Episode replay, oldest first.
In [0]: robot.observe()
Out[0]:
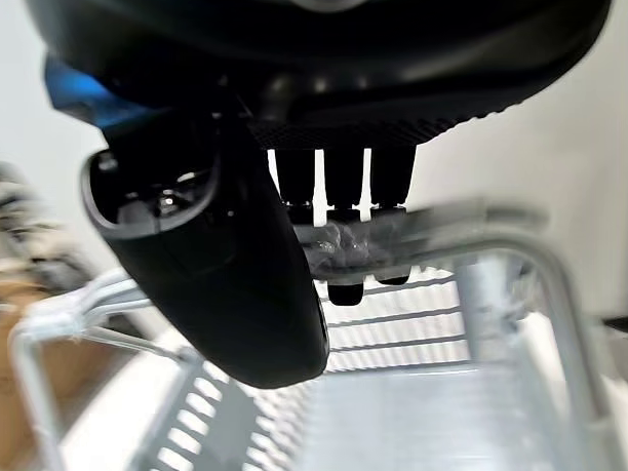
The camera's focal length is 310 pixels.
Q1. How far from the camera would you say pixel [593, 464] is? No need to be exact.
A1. 13 centimeters

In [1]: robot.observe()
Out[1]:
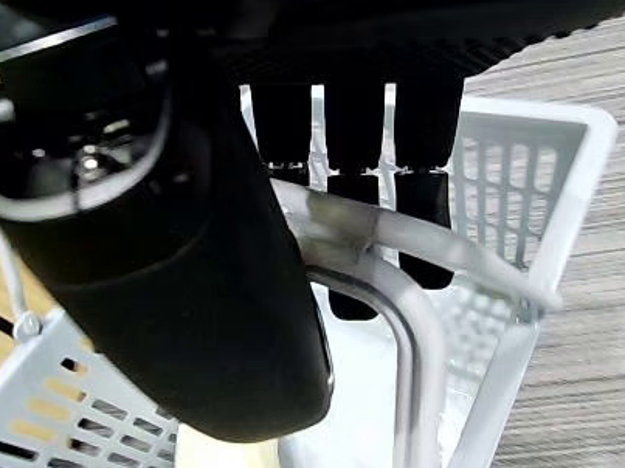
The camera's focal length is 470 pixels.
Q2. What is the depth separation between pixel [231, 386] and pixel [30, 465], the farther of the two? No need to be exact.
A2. 23 centimeters

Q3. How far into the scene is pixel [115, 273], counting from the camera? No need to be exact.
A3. 6 centimeters

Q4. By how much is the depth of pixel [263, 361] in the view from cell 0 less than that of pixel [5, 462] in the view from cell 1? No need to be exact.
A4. 22 centimeters

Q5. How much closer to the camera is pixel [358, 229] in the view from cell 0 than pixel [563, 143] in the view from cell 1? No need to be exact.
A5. 18 centimeters

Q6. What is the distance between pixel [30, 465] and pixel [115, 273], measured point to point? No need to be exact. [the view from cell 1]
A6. 33 centimeters

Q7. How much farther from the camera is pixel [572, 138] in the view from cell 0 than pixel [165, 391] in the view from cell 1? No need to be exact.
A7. 46 centimeters

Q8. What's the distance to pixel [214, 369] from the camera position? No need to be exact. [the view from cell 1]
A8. 8 centimeters

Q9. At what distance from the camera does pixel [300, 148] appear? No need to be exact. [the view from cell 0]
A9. 8 centimeters

